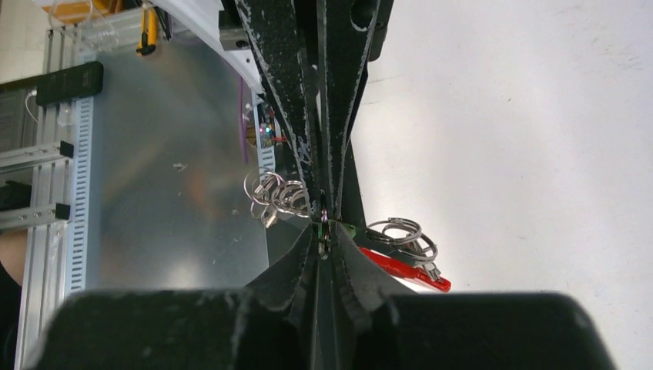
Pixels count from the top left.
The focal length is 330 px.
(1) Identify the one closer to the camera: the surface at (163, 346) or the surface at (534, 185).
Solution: The surface at (163, 346).
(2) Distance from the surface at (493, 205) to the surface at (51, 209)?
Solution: 769 mm.
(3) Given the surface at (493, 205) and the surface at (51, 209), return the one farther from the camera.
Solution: The surface at (51, 209).
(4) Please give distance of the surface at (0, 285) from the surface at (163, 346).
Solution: 925 mm.
